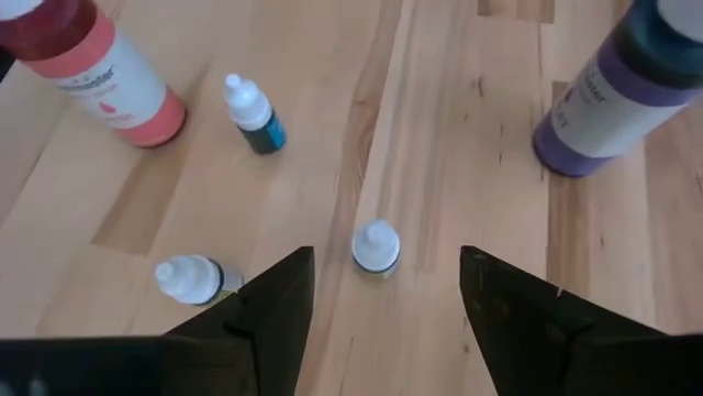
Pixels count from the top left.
How far should the hand move laterally to line up with the purple-capped bottle near [638, 83]?
From here, 0.079 m right.

In this picture, the pink round plastic bottle near [59, 34] is left of the gripper or right?
Left.

How far should I advance the hand so its fingertips are level with the pink round plastic bottle near [59, 34]?
0.038 m more.

Still short of the purple-capped bottle near [638, 83] after the jaws advance 0.042 m straight ahead? Answer yes or no.
No.

